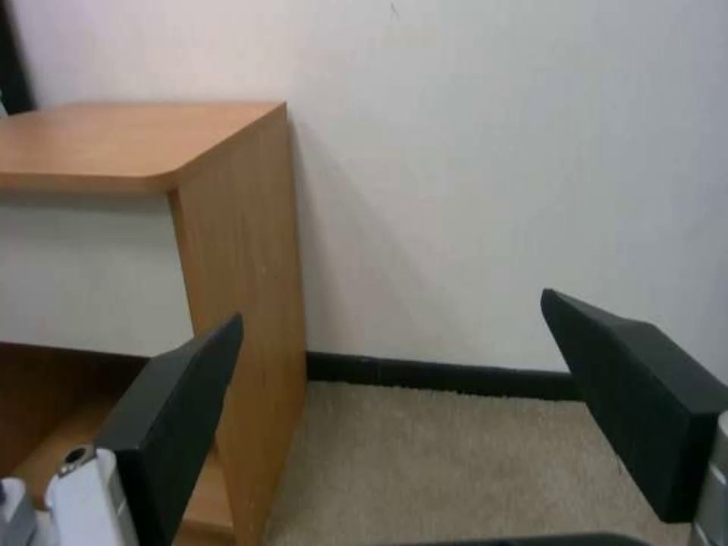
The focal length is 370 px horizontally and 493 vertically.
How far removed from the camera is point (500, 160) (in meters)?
0.598

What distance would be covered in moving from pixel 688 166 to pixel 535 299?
0.267m

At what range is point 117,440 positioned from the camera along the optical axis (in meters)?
0.074

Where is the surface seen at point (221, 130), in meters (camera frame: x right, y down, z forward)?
(-0.175, -0.128, 0.449)

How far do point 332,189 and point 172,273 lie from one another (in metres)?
0.336

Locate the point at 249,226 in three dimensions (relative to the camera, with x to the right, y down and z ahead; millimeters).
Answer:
(-152, -43, 482)

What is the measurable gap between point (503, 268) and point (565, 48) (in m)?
0.273

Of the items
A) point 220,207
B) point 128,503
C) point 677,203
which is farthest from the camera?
point 677,203

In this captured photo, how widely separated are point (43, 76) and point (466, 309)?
826 mm

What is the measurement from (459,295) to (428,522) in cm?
29.6

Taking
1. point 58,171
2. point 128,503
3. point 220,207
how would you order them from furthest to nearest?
1. point 220,207
2. point 58,171
3. point 128,503

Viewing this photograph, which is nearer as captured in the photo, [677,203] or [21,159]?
[21,159]

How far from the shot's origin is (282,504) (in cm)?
59.9

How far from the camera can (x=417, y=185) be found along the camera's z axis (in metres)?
0.631

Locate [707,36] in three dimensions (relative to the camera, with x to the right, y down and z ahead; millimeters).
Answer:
(465, -238, 504)

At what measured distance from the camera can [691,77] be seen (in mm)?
522

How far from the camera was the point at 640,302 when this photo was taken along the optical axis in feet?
2.122

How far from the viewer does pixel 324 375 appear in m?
0.792

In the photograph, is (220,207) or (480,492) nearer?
(220,207)

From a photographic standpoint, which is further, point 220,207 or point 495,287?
point 495,287

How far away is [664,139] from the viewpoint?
554 mm

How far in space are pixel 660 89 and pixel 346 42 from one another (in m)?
0.462

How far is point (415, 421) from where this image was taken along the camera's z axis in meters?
0.716
